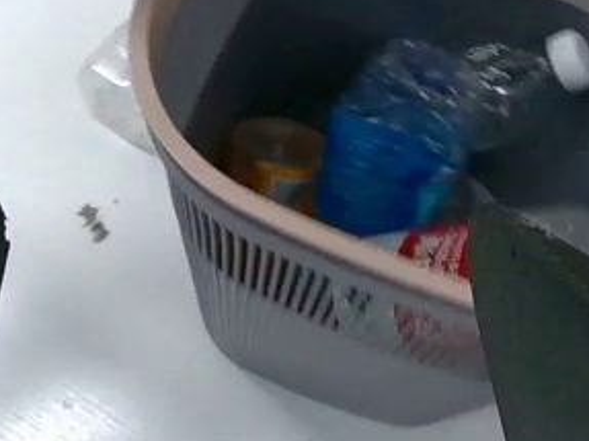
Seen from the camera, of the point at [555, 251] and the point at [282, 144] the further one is the point at [282, 144].
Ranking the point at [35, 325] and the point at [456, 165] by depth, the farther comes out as the point at [35, 325].
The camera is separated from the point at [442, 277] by two hundred fifty-three millimetres.
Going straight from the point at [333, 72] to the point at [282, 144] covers seventy-nine millimetres.
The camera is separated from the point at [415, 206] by four hundred fifty-nine millimetres.
